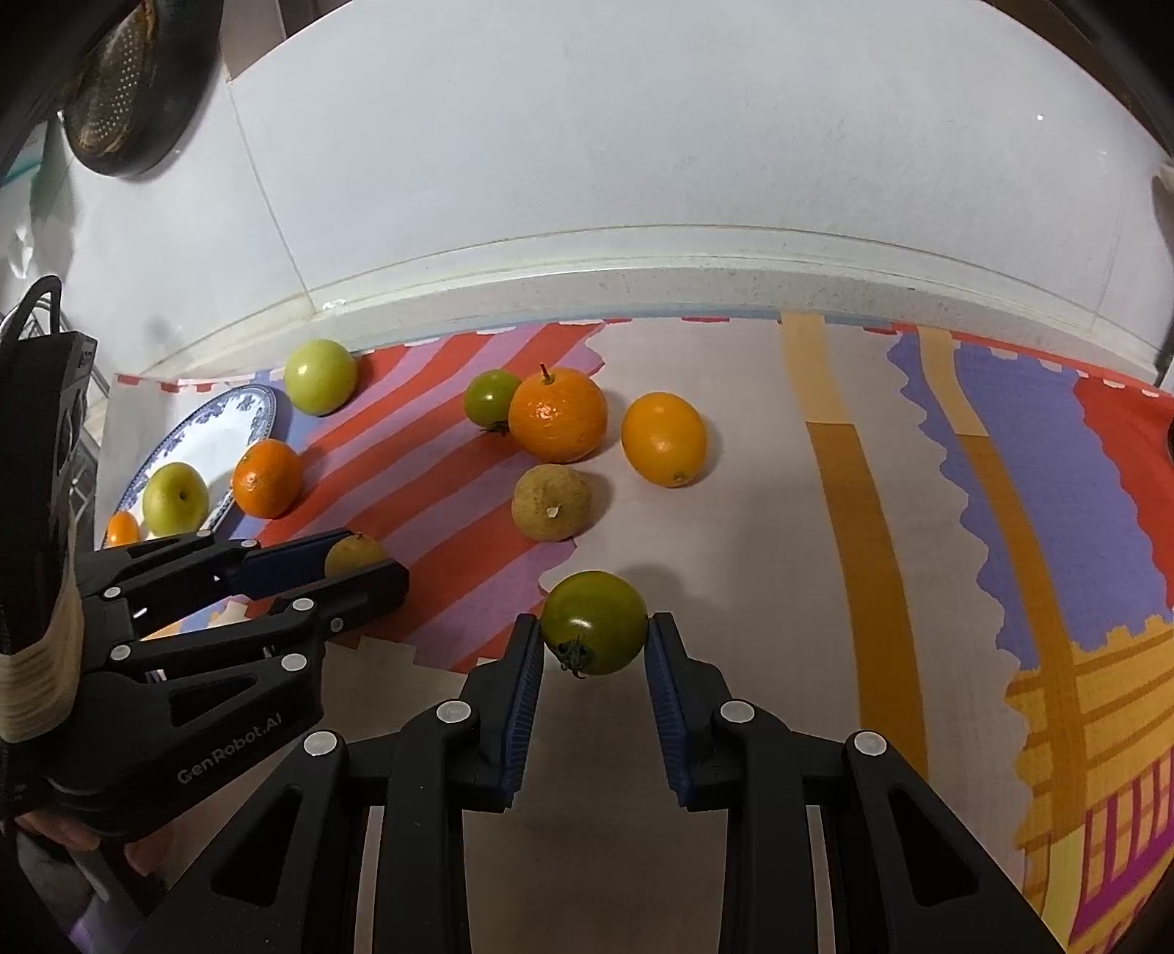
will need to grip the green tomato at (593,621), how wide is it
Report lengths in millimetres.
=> 26 mm
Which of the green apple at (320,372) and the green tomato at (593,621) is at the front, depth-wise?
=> the green tomato
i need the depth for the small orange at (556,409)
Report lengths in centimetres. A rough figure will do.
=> 17 cm
